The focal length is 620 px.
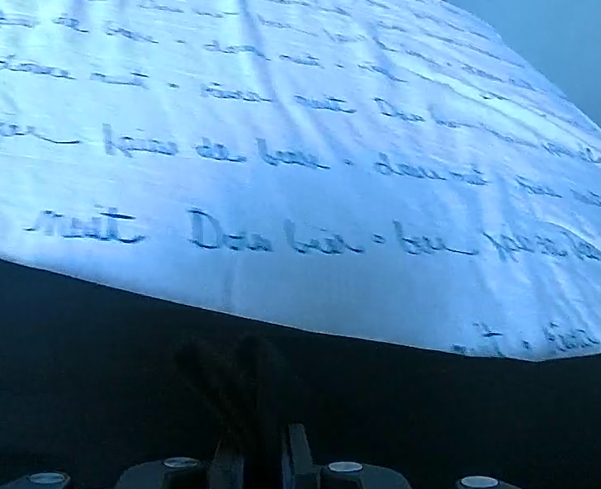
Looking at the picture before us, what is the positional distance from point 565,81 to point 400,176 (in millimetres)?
867

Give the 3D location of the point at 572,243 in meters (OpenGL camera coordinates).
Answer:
(0.178, 0.003, -0.376)

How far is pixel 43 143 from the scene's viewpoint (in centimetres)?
26.9

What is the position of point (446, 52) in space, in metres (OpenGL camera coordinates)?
(0.146, 0.193, -0.585)

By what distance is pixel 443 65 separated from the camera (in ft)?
1.801

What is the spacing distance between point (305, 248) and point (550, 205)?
0.217m

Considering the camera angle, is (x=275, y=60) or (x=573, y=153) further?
(x=573, y=153)

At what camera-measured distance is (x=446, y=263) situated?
1.000 ft

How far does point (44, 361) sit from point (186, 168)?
0.462 feet

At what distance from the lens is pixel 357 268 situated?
278 mm

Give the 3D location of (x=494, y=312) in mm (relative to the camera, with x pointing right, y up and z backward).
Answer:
(95, -32, -290)

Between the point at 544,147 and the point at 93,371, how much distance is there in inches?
16.79

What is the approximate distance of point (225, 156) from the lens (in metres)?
0.310

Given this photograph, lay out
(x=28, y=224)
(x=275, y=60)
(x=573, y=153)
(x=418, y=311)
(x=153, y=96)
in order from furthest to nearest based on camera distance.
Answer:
(x=573, y=153) > (x=275, y=60) > (x=153, y=96) > (x=418, y=311) > (x=28, y=224)

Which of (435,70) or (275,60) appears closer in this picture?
(275,60)

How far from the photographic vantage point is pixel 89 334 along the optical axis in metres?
0.184

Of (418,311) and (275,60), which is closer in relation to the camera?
(418,311)

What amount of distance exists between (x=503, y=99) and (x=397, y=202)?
0.264 metres

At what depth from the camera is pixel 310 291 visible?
256 mm

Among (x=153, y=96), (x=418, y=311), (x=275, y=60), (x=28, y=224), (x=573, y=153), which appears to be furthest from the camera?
(x=573, y=153)

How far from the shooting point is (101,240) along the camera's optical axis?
23.5 cm

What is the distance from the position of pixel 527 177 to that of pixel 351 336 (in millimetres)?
247

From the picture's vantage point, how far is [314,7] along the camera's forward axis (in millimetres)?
554
